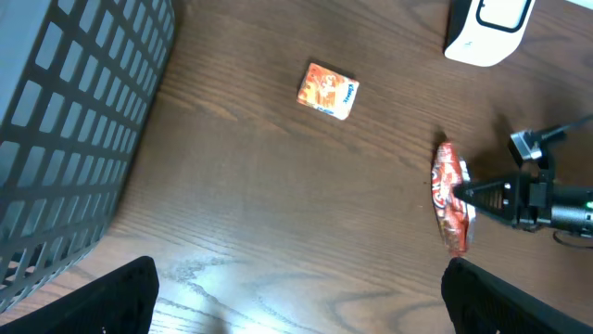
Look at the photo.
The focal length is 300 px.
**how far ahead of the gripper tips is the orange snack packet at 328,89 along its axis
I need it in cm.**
35.1 cm ahead.

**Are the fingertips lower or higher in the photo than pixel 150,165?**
In the photo, the fingertips appear lower than pixel 150,165.

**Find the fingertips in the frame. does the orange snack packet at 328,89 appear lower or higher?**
In the frame, the orange snack packet at 328,89 appears higher than the fingertips.

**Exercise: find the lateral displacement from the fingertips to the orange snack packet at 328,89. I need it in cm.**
About 4.1 cm to the right.

